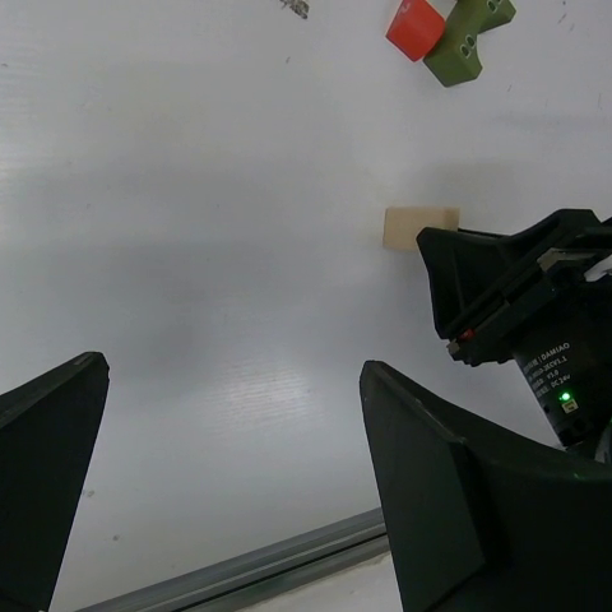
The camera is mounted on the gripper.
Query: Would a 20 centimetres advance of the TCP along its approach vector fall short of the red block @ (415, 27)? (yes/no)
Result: yes
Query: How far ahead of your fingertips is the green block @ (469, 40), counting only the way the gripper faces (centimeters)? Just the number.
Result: 28.2
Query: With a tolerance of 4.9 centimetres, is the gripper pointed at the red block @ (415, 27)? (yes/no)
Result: no
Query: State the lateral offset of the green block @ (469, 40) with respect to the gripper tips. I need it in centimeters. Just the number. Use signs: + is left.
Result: -15.5
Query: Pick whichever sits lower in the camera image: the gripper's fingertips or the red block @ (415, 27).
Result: the gripper's fingertips
